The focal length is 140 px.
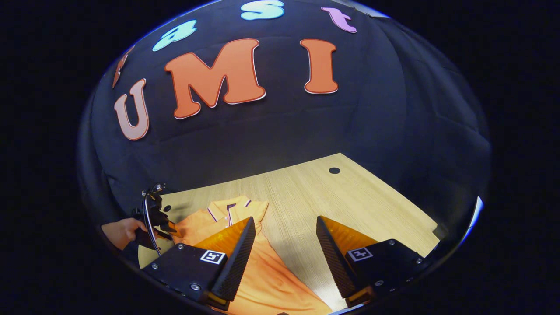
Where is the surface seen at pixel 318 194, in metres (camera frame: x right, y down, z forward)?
(0.133, 0.135, 0.476)

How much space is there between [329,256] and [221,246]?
0.09m

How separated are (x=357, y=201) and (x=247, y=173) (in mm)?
473

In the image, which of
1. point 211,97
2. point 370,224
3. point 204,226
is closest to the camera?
point 370,224

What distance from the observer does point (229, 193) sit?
1.758 feet

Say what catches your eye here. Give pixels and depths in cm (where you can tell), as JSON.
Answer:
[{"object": "shirt", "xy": [267, 280]}, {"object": "table", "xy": [349, 193], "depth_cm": 45.2}]

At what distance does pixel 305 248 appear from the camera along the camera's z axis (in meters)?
0.29

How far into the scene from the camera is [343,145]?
0.68m

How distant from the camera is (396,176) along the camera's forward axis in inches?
22.19

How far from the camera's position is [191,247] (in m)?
0.07

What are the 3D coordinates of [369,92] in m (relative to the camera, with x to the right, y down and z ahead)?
(0.444, -0.393, 0.518)

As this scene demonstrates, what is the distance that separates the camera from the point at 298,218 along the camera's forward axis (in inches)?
15.45

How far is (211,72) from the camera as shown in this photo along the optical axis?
34.5cm

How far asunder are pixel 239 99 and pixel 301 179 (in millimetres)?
424

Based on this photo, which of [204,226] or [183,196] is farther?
[183,196]

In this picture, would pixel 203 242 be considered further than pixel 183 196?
No

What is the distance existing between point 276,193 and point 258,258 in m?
0.29

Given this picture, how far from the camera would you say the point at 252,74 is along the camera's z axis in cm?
39.1
